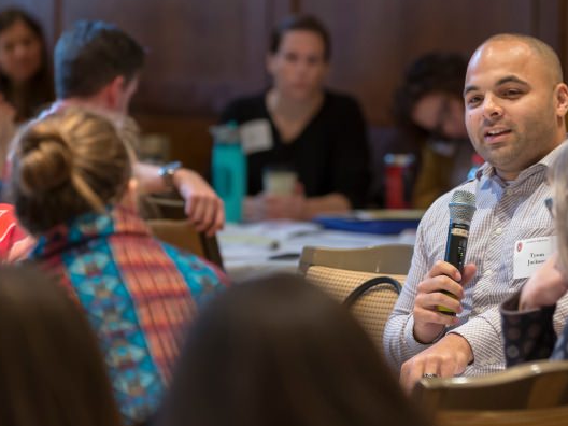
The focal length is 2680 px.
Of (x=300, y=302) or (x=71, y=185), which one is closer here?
(x=300, y=302)

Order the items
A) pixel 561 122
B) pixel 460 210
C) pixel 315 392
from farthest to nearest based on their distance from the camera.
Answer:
pixel 561 122, pixel 460 210, pixel 315 392

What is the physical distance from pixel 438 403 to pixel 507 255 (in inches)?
74.9

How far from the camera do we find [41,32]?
1407 cm

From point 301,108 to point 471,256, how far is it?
652 centimetres

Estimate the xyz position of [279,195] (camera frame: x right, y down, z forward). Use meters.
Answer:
(-0.02, -0.07, 11.18)

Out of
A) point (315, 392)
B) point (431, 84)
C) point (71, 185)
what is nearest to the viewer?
point (315, 392)

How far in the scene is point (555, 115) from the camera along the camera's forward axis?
6.31 meters

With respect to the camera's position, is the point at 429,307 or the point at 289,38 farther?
the point at 289,38

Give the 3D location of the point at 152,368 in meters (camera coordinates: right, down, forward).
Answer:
(-0.21, 0.24, 4.19)

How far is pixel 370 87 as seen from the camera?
14.1 m

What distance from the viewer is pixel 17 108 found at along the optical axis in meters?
13.2

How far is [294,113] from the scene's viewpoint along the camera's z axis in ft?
41.6

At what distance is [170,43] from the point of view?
15.4 meters

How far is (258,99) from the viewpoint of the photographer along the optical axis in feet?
42.1

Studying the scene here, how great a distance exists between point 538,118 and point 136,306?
2.12 metres

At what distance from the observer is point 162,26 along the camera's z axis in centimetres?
1537

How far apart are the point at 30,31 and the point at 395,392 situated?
38.3ft

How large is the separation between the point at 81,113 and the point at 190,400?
7.22 ft

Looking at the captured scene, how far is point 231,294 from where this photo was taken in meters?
2.44

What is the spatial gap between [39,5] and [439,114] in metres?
4.71

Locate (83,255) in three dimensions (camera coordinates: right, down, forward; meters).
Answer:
(-0.32, 0.07, 4.35)

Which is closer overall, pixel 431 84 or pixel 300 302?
pixel 300 302
